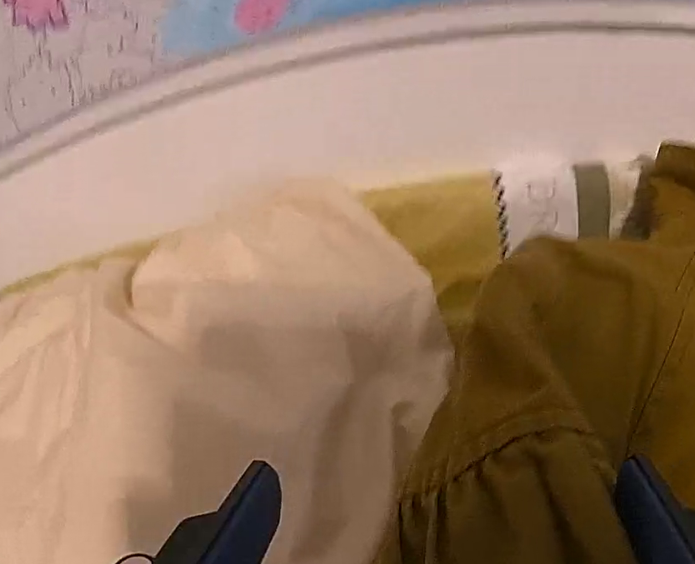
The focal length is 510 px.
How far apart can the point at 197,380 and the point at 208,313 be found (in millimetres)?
47

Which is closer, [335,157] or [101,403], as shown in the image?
[101,403]

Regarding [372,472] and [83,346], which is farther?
[83,346]

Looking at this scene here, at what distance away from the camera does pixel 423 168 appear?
12.44 inches

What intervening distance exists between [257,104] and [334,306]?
133 mm

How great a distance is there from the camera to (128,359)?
23.8 centimetres

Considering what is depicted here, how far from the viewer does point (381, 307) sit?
0.25 m

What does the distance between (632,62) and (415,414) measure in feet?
0.78

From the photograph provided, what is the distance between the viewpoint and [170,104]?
292 mm

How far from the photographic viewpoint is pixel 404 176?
1.049 feet

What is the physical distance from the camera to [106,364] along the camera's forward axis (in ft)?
0.79

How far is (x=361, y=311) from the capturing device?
9.75 inches

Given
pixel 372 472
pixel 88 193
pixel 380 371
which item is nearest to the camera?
pixel 372 472

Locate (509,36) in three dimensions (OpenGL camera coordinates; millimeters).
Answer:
(84, 139, -253)

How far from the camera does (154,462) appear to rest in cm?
19.7

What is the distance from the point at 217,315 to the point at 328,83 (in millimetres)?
142

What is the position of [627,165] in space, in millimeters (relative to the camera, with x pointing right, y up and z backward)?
(181, 81, -298)

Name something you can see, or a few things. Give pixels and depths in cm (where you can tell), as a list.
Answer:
- yellow-green bed cover [437, 232]: 32.7 cm
- cream pillow [178, 407]
